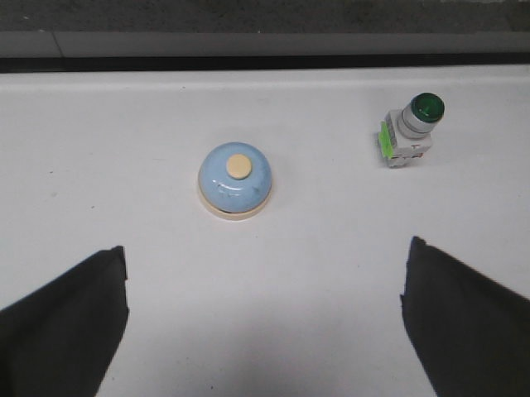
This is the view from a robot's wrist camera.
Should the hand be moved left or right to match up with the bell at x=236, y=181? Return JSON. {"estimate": "left"}
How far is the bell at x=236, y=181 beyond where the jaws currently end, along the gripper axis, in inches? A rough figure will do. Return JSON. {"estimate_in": 7}
